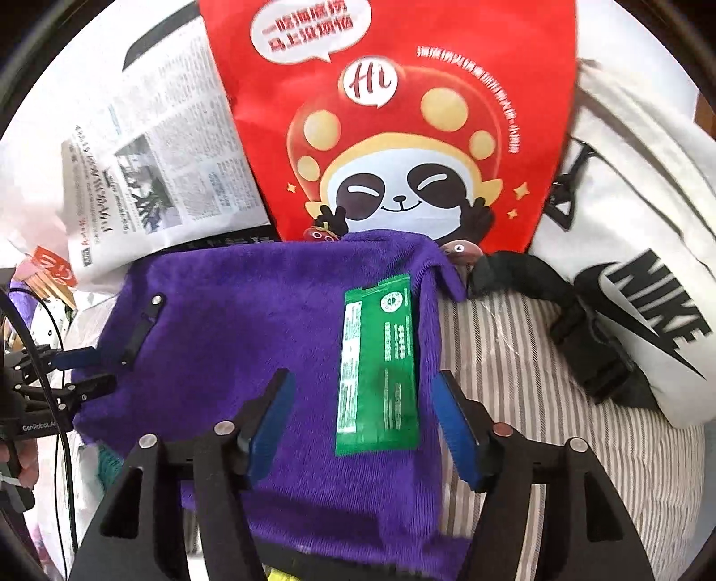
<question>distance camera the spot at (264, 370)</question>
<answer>Approx. 194 mm</answer>
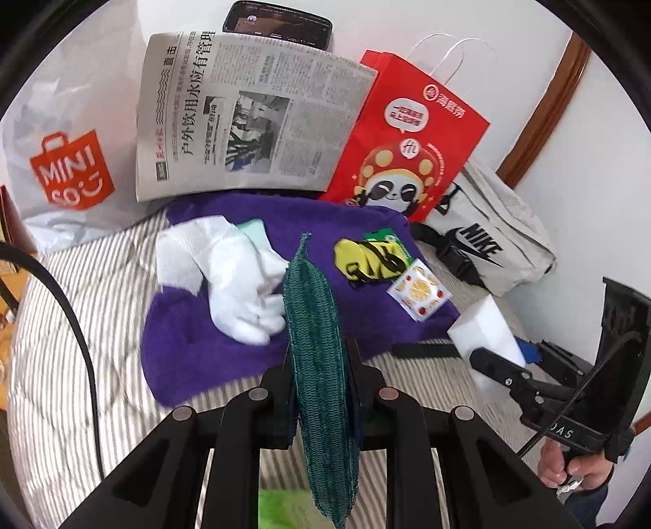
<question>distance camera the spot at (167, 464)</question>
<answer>Approx. 41 mm</answer>
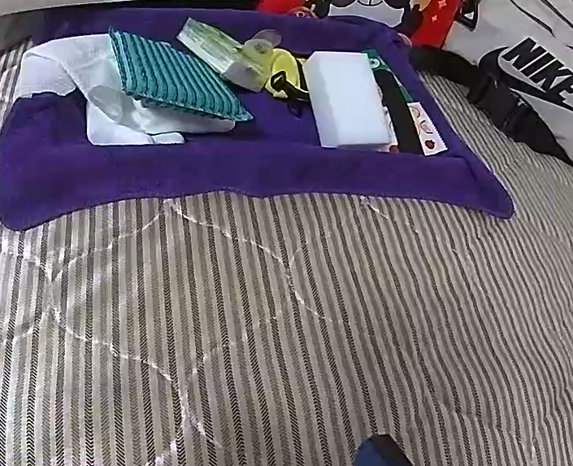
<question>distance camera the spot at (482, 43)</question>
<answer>Approx. 518 mm</answer>
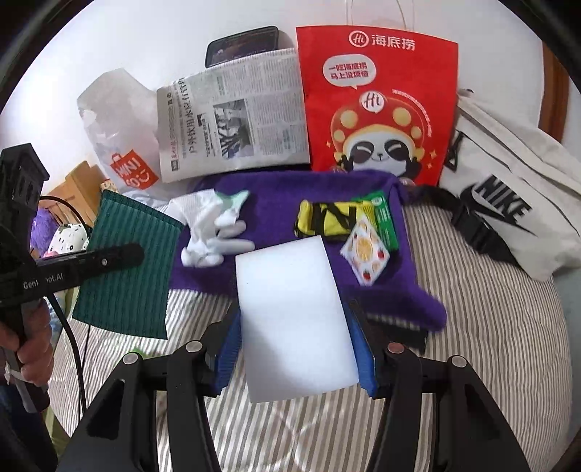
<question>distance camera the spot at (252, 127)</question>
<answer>Approx. 325 mm</answer>
